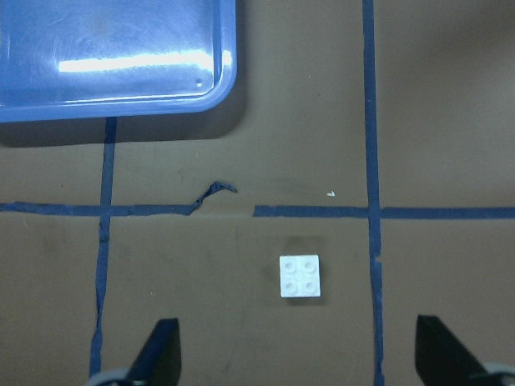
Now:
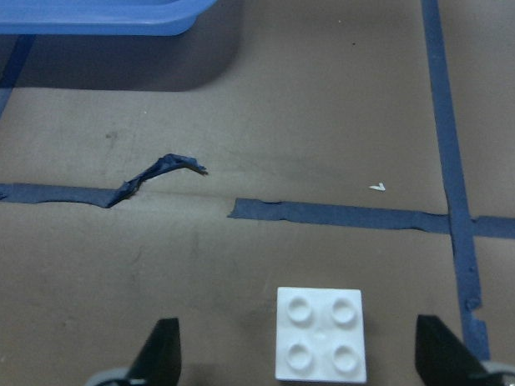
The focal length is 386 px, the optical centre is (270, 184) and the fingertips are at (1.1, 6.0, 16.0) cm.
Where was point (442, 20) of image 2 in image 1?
[376, 69]
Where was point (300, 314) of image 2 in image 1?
[290, 269]
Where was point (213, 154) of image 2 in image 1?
[239, 179]
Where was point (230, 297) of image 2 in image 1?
[257, 258]
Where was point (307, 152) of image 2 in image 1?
[292, 174]
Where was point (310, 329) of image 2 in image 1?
[294, 275]
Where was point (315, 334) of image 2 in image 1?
[297, 277]
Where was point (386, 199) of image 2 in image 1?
[335, 201]
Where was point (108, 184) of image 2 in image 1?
[185, 202]
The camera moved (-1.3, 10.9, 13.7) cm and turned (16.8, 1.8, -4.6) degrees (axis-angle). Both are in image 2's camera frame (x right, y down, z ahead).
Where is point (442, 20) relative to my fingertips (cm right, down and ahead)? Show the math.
In image 1: (376, 69)
Lens distortion: small
With the camera's turn undone = (376, 69) rotated by (-16.8, -1.8, 4.6) degrees = (363, 194)
Disparity in y = 194 - 20 = 174 px
Pixels from centre = 194 - 184 = 10 px
Depth = (focal length * move down - pixels from centre * move ahead) / disparity = (386 * 10.9 - 10 * 13.7) / 174 = (4207.4 - 137) / 174 = 4070.4 / 174 = 23.4 cm
Right of the camera = (x - centre x) * depth / focal length = (442 - 270) * 23.4 / 386 = 10.4 cm
Down from the camera = (y - centre y) * depth / focal length = (20 - 184) * 23.4 / 386 = -9.9 cm
Offset = (right, down, depth) - fingertips = (10.4, -9.9, 23.4) - (1.1, 6.0, 16.0) = (9.3, -15.9, 7.4) cm
Would the fingertips close on that exact spot? no
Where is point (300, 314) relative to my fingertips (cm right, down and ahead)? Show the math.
In image 1: (290, 269)
Lens distortion: small
With the camera's turn undone = (290, 269) rotated by (-16.8, -1.8, 4.6) degrees = (267, 401)
Disparity in y = 401 - 314 = 87 px
Pixels from centre = 401 - 184 = 217 px
Depth = (focal length * move down - pixels from centre * move ahead) / disparity = (386 * 10.9 - 217 * 13.7) / 87 = (4207.4 - 2972.9) / 87 = 1234.5 / 87 = 14.2 cm
Right of the camera = (x - centre x) * depth / focal length = (300 - 270) * 14.2 / 386 = 1.1 cm
Down from the camera = (y - centre y) * depth / focal length = (314 - 184) * 14.2 / 386 = 4.8 cm
Offset = (right, down, depth) - fingertips = (1.1, 4.8, 14.2) - (1.1, 6.0, 16.0) = (0.0, -1.2, -1.8) cm
Would the fingertips close on that exact spot? maybe
